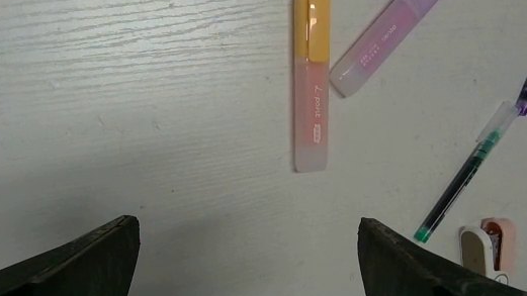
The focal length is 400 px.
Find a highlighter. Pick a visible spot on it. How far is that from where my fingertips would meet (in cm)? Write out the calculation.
Where the fingertips would meet: at (246, 226), depth ~ 14.9 cm
Highlighter: at (312, 5), depth ~ 24.8 cm
Ahead = object depth - fingertip depth = 24.8 - 14.9 = 9.9 cm
Right of the fingertips ~ 3.8 cm
Down from the fingertips ~ -12.7 cm
Total distance = sqrt(ahead**2 + right**2 + down**2) = sqrt(9.9**2 + 3.8**2 + (-12.7)**2) = 16.5 cm
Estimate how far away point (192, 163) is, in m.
0.26
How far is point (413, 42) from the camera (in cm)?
29.5
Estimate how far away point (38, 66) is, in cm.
21.8
